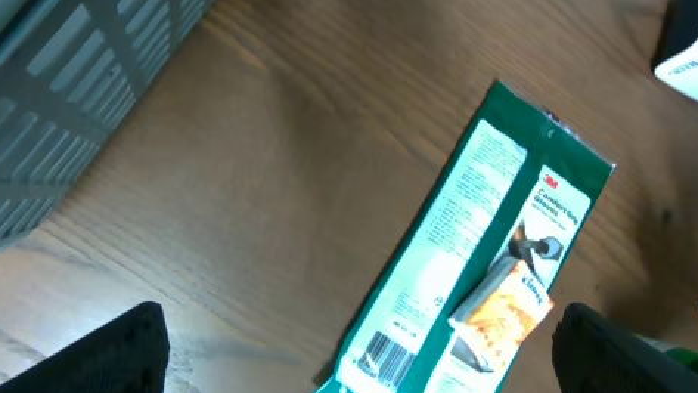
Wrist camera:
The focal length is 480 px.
Query: With pixel x increasing to the right, is the image centre's x minus the package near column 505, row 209's x-coordinate negative or positive?
Result: negative
Query: If the package were removed, would the number of items to the left of the gripper, from the camera's view, go down?
Result: no
